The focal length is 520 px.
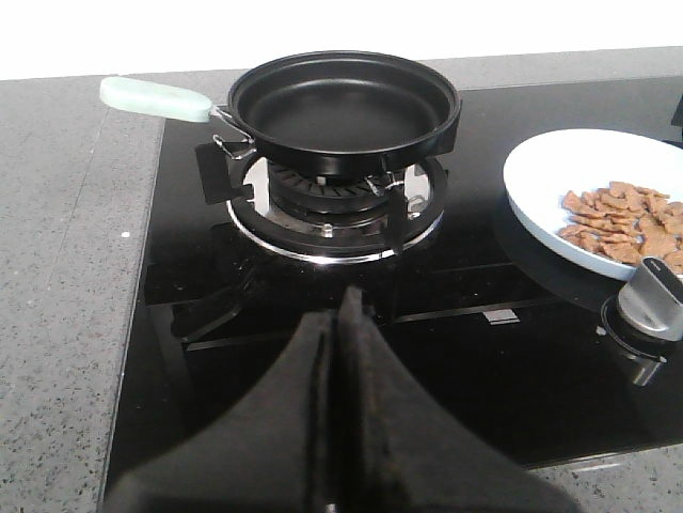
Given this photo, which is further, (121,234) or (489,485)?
(121,234)

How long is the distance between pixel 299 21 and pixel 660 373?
0.504 meters

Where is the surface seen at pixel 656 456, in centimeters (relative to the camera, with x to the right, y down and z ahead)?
(15.9, 11.3, 26.7)

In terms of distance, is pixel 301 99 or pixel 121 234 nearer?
pixel 121 234

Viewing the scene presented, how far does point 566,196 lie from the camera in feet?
1.375

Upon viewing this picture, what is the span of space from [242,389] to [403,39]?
0.499 meters

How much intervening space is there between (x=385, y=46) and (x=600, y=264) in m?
0.412

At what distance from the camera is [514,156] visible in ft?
1.416

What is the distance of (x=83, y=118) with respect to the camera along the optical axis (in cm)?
52.9

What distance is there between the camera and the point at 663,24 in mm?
695

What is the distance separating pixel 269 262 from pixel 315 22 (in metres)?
0.364

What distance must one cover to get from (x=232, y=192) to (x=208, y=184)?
0.066ft

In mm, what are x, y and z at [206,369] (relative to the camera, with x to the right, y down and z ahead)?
(-78, 78, 300)

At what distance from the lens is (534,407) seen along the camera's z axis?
11.22 inches

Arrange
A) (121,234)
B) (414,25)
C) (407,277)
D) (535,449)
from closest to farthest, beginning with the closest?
(535,449), (407,277), (121,234), (414,25)

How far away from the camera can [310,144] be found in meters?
0.381

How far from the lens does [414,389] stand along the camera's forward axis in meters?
0.087

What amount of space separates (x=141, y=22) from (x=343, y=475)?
1.986 feet

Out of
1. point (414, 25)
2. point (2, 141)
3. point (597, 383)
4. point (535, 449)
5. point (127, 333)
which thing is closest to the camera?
point (535, 449)

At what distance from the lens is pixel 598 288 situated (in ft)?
1.157

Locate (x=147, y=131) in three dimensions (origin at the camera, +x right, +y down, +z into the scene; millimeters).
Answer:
(-189, -98, 511)

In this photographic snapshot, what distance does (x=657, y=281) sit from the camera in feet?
0.999

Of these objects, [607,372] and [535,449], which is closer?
[535,449]
